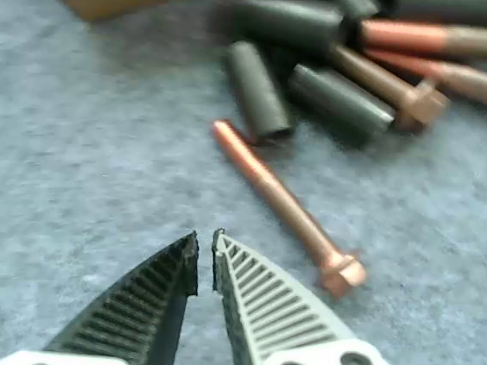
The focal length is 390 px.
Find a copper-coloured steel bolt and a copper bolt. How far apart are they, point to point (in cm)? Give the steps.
Copper-coloured steel bolt: at (342, 272), depth ≈ 12.4 cm
Copper bolt: at (458, 40), depth ≈ 13.1 cm
Offset across the image ≈ 8.7 cm
Depth offset = 13.1 − 12.4 = 0.7 cm
Total distance = √(offset across the image² + depth offset²) = √(8.7² + 0.7²) = 8.7 cm
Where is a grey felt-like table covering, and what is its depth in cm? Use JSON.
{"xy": [85, 161], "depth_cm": 16.2}
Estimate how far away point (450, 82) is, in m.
0.136
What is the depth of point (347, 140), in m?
0.144
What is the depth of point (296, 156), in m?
0.147
